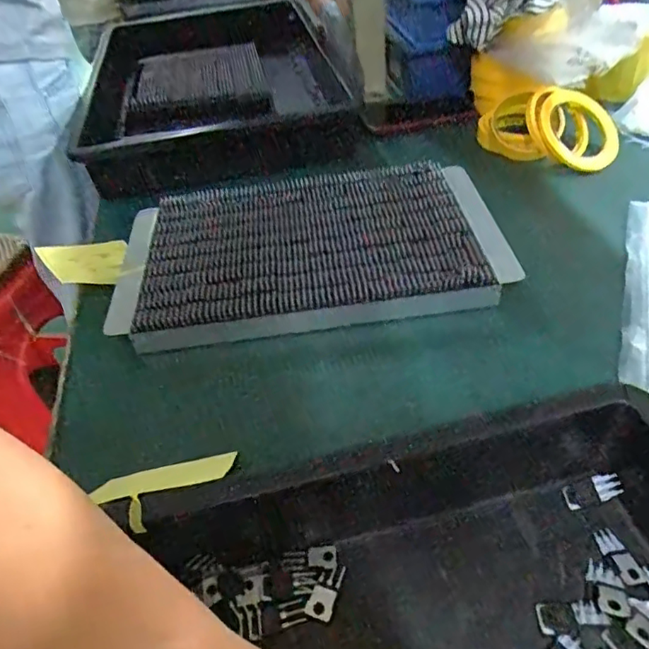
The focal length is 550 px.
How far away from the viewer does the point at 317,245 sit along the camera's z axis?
558 mm

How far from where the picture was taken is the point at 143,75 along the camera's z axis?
106.7 cm

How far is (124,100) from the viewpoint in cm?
96.8

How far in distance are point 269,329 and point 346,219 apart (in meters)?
0.164

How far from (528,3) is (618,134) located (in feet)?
0.754

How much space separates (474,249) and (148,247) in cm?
33.4

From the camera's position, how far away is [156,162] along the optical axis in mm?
753

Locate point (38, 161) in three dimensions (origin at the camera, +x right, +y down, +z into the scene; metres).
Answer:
(-0.407, -0.232, 0.782)

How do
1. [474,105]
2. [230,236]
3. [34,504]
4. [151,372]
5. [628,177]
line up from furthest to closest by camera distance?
1. [474,105]
2. [628,177]
3. [230,236]
4. [151,372]
5. [34,504]

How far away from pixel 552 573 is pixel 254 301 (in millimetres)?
312

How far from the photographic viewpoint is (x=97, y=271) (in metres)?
0.580

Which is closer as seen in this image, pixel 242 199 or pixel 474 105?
pixel 242 199

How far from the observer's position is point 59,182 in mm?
827

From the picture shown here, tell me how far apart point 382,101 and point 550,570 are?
2.616 ft

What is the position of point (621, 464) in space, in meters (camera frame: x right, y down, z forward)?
(0.186, 0.088, 0.344)

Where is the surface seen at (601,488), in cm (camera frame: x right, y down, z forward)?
(17.4, 10.3, 34.5)

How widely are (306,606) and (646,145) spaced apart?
0.694 meters

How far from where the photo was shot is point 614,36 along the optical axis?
26.36 inches

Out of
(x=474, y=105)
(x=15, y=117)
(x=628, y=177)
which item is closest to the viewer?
(x=628, y=177)

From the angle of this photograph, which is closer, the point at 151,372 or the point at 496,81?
the point at 151,372

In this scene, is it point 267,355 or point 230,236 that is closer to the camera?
point 267,355

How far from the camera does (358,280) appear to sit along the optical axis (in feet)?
1.670

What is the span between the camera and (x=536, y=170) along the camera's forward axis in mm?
689
